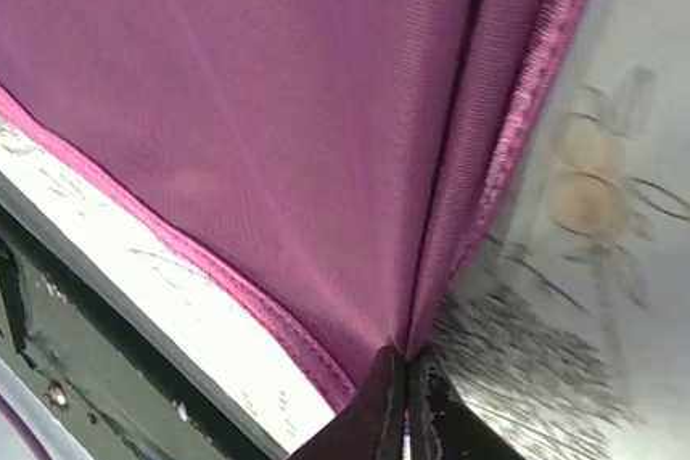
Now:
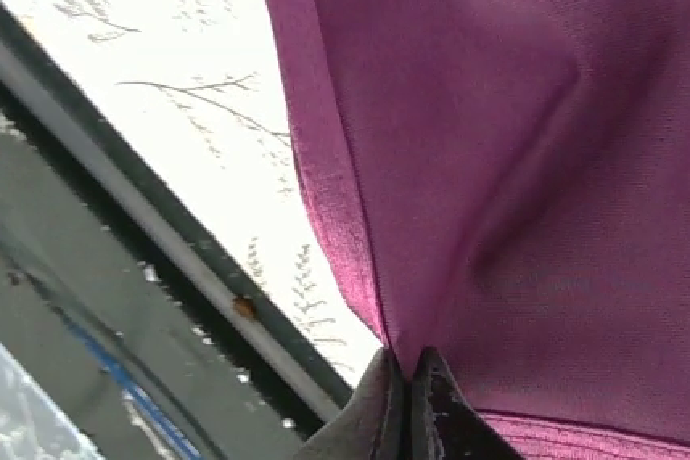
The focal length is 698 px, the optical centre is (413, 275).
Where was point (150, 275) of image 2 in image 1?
[183, 415]
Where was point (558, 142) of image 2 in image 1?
[431, 297]
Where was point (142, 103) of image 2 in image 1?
[129, 267]
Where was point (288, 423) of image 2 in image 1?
out of view
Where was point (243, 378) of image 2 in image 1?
out of view
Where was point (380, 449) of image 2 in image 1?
on the gripper
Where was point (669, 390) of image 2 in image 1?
out of view
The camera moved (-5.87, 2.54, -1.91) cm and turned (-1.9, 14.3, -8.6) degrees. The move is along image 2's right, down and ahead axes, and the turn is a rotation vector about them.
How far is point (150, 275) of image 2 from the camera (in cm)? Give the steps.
In image 1: (183, 415)
Lens distortion: small
With the camera's turn undone = (183, 415) rotated by (1.9, -14.3, 8.6) degrees = (-50, 353)
Parallax in x = -50 - 150 = -200 px
Pixels from centre = -50 - 413 = -463 px
Depth = (focal length · move right - pixels from centre · move ahead) / parallax = (698 · (-5.87) - (-463) · (-1.91)) / (-200) = (-4097.26 - 884.33) / (-200) = -4981.59 / (-200) = 24.9 cm
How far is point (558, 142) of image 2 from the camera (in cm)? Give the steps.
In image 1: (431, 297)
Lens distortion: small
With the camera's turn undone = (431, 297) rotated by (1.9, -14.3, 8.6) degrees = (253, 263)
Parallax in x = 253 - 558 = -305 px
Pixels from centre = 253 - 413 = -160 px
Depth = (focal length · move right - pixels from centre · move ahead) / parallax = (698 · (-5.87) - (-160) · (-1.91)) / (-305) = (-4097.26 - 305.6) / (-305) = -4402.86 / (-305) = 14.4 cm
